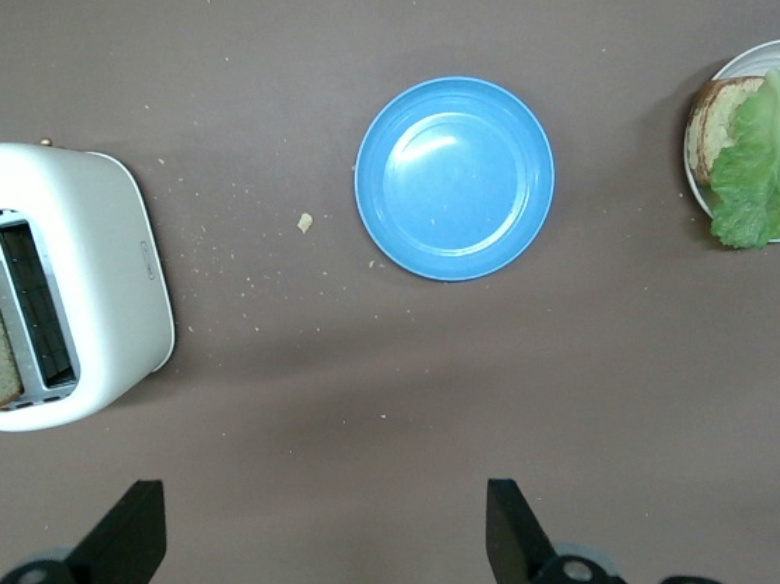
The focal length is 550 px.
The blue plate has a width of 0.198 meters.
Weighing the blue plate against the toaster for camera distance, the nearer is the toaster.
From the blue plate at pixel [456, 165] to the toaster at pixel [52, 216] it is 0.365 meters.
